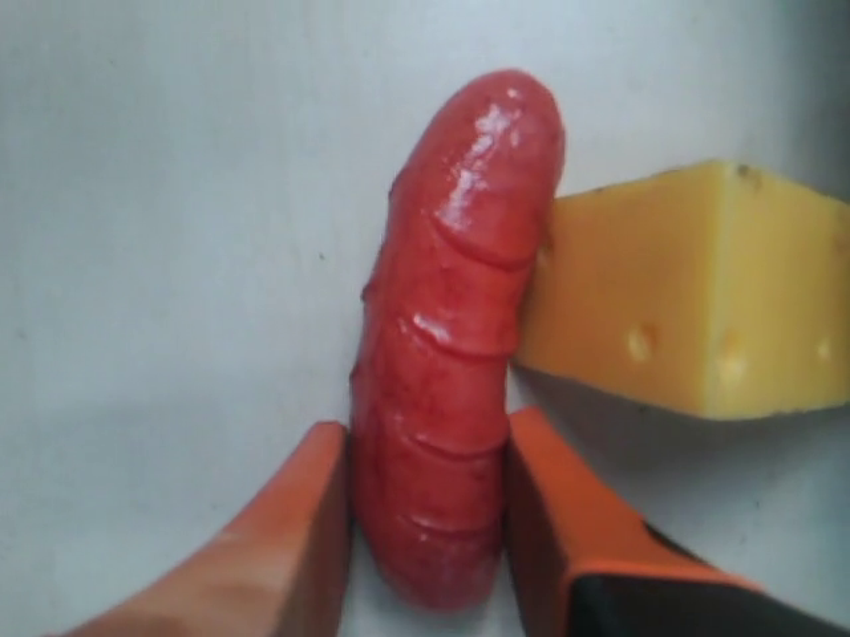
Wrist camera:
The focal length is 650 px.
I'm about to grab the red sausage at (x=458, y=266). How wide is it? Use centimetres.
=> About 2.6 centimeters.
dist the yellow cheese at (x=678, y=293) to the red sausage at (x=458, y=266)? Use centimetres.
=> About 3.2 centimeters.
